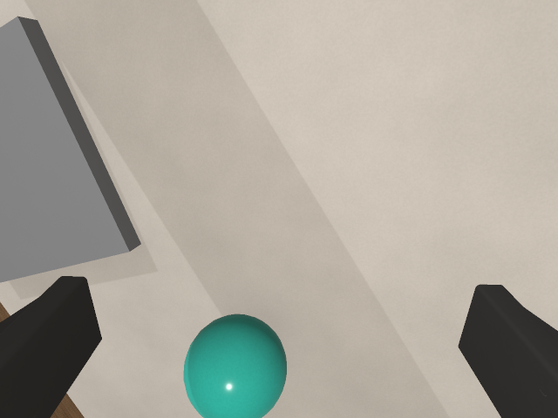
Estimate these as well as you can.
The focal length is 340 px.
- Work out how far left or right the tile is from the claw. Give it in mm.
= 103 to the left
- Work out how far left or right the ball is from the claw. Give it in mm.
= 16 to the left
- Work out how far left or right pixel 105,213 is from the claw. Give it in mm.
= 79 to the left
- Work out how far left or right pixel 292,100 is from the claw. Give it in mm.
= 4 to the right
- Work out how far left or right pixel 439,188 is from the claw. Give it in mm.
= 55 to the right
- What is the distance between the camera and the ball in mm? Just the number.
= 123
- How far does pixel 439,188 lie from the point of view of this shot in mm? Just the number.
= 118
